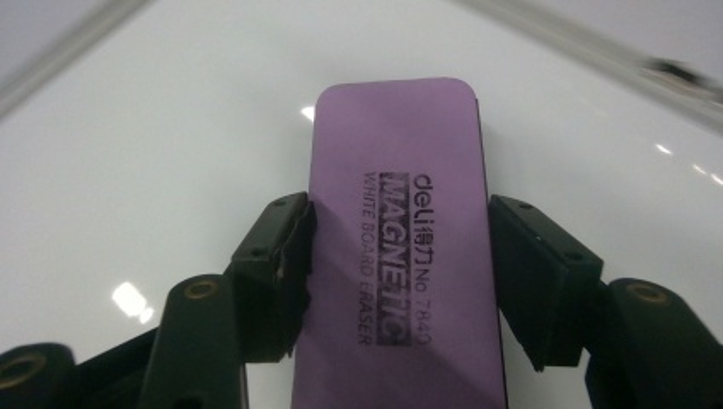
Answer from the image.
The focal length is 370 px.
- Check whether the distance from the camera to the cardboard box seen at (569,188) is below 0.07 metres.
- I don't see a cardboard box.
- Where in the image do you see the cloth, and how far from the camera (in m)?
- I don't see the cloth anywhere in the frame.
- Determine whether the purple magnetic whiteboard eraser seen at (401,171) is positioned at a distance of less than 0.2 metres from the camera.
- Yep
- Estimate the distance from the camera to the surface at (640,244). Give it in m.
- I'd estimate 0.12 metres.
